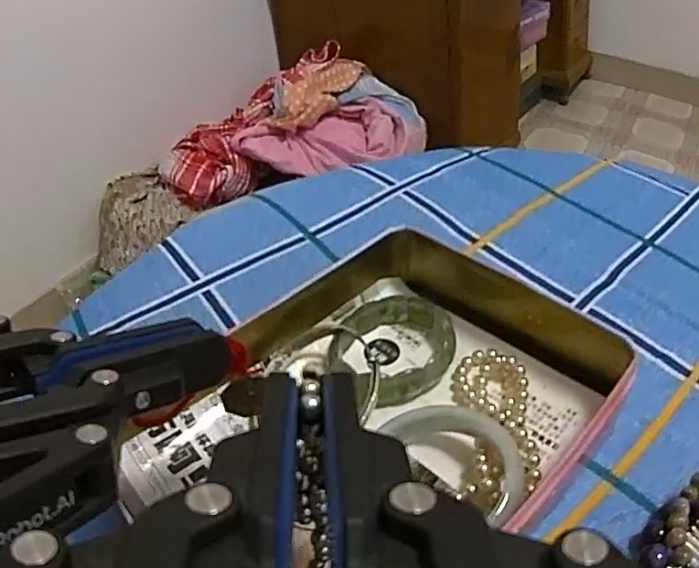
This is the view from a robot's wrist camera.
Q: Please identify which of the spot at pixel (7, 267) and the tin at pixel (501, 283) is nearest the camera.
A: The tin at pixel (501, 283).
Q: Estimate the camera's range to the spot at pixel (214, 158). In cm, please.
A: 118.9 cm.
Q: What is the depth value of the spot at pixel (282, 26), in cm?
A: 137.3 cm.
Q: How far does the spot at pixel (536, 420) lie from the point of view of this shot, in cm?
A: 24.8 cm.
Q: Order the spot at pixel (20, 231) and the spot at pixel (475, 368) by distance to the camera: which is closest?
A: The spot at pixel (475, 368).
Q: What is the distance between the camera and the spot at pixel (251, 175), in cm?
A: 120.0 cm.
